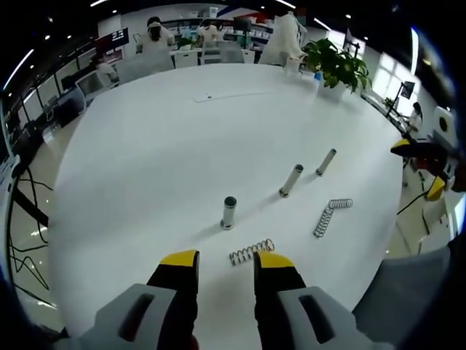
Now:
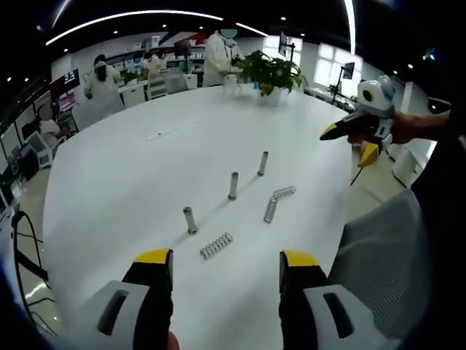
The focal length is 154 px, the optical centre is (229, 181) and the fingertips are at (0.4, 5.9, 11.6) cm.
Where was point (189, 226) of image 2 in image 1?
[224, 218]
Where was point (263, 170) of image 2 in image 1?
[324, 170]
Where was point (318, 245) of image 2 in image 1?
[356, 278]
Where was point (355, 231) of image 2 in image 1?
[389, 271]
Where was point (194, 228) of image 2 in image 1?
[229, 222]
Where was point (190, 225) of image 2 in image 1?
[226, 218]
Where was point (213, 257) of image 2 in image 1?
[243, 265]
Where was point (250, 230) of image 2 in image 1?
[295, 242]
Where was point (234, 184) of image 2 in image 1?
[294, 179]
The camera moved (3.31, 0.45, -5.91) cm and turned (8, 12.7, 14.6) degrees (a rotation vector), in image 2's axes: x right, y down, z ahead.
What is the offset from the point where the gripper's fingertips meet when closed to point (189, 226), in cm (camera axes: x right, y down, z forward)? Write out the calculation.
Same point in image 1: (224, 218)
Lens distortion: small
With the camera's turn undone = (224, 218) rotated by (-8, -12.7, -14.6) degrees = (202, 247)
Parallax in y = 247 - 226 = 21 px
Pixels from centre = 247 - 181 = 66 px
Depth = (focal length * move down - pixels from centre * move ahead) / parallax = (154 * 0.45 - 66 * (-5.91)) / 21 = (69.3 - (-390.06)) / 21 = 459.36 / 21 = 21.9 cm
Right of the camera ≈ -5.9 cm
Down from the camera ≈ 6.7 cm
From the fingertips = (right, down, depth) - fingertips = (-5.9, 6.7, 21.9) - (0.4, 5.9, 11.6) = (-6.3, 0.8, 10.3) cm
Would the fingertips close on that exact spot? no
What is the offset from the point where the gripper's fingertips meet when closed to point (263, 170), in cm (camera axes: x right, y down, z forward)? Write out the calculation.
Same point in image 1: (324, 170)
Lens distortion: too large to triangulate
Estimated depth ≈ 33.3 cm
Right of the camera ≈ 7.7 cm
Down from the camera ≈ -2.6 cm
From the fingertips = (right, down, depth) - fingertips = (7.7, -2.6, 33.3) - (0.4, 5.9, 11.6) = (7.3, -8.5, 21.7) cm
Would the fingertips close on that exact spot? no
